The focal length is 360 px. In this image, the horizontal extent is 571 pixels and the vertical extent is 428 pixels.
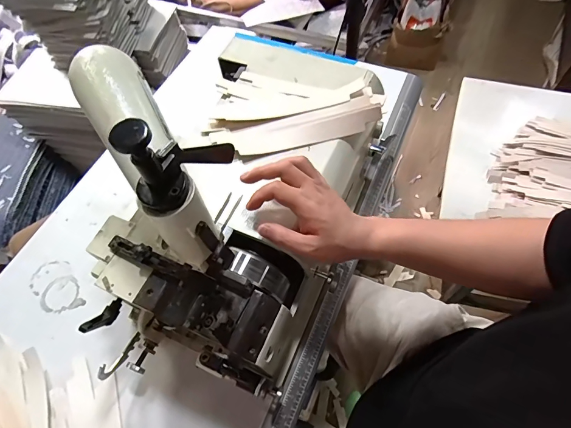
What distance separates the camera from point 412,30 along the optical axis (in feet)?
5.045

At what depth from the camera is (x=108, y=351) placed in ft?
1.666

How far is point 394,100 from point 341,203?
1.249 feet

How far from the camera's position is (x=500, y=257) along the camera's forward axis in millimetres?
380

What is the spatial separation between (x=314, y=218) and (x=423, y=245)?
12.7 cm

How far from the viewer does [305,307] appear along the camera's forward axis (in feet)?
1.627

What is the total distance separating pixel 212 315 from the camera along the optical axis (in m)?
0.390

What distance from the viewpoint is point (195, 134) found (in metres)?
0.509

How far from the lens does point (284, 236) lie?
40.5 centimetres

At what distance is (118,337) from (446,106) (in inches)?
66.70

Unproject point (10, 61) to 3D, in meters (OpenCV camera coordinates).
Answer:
(-1.251, -0.694, 1.619)

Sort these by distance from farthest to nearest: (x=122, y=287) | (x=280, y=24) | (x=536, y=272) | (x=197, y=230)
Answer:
(x=280, y=24)
(x=122, y=287)
(x=536, y=272)
(x=197, y=230)

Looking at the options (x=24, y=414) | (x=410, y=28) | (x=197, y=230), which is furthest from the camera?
(x=410, y=28)

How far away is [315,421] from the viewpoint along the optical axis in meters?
1.072

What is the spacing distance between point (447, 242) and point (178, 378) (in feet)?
1.277

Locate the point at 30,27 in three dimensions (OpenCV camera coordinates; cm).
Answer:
(-74.3, -54.4, 103.7)

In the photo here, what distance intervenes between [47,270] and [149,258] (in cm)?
28.2

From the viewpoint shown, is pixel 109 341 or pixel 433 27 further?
pixel 433 27

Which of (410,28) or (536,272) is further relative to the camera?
(410,28)

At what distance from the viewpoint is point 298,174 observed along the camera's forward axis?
413 millimetres

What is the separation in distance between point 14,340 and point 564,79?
1887mm

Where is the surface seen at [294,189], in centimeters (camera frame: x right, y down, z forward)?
(1.0, -2.8, 40.4)

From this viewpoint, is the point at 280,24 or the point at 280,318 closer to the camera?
the point at 280,318
